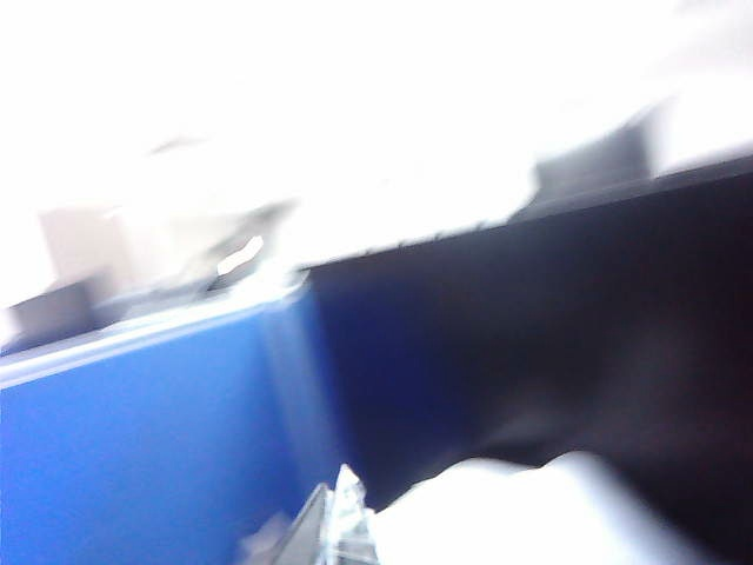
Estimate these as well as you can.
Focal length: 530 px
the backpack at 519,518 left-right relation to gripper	Right
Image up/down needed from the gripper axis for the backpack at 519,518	Down
